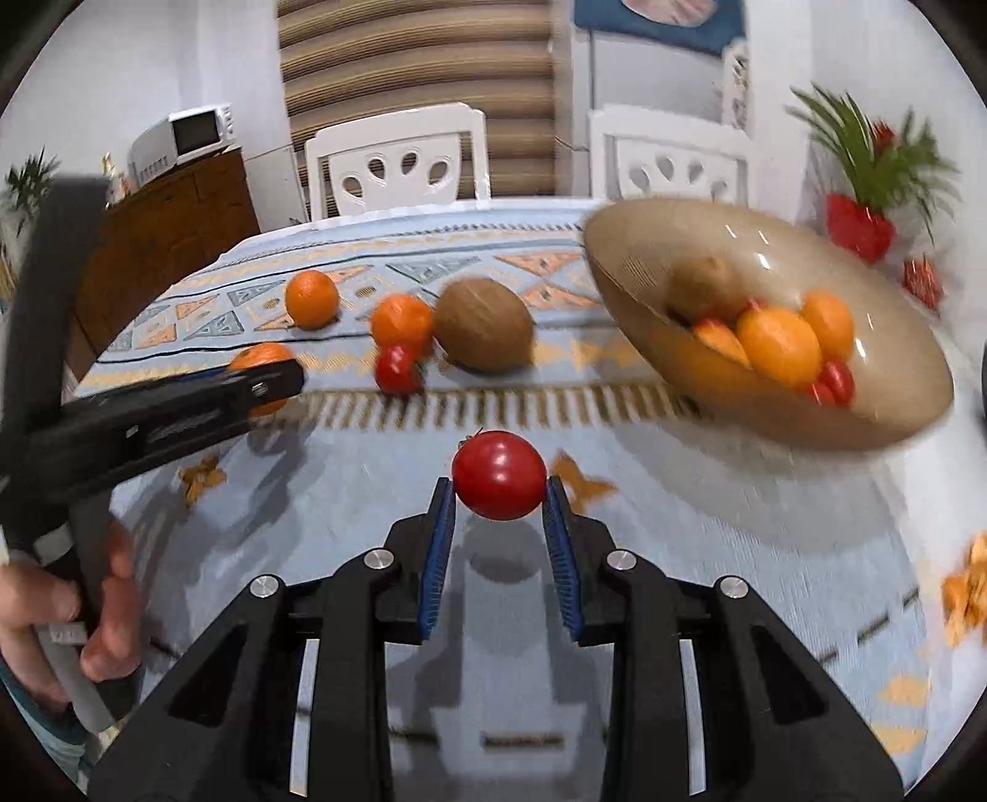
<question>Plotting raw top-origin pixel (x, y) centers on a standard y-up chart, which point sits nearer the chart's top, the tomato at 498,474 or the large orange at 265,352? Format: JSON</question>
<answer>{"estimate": "the tomato"}</answer>
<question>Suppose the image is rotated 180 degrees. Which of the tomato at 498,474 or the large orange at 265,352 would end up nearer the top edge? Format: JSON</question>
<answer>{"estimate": "the tomato"}</answer>
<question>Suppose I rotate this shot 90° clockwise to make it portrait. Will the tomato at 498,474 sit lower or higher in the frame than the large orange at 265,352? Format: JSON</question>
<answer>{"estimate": "lower"}</answer>
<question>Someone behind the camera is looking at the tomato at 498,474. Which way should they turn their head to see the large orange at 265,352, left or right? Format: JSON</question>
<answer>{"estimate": "left"}</answer>
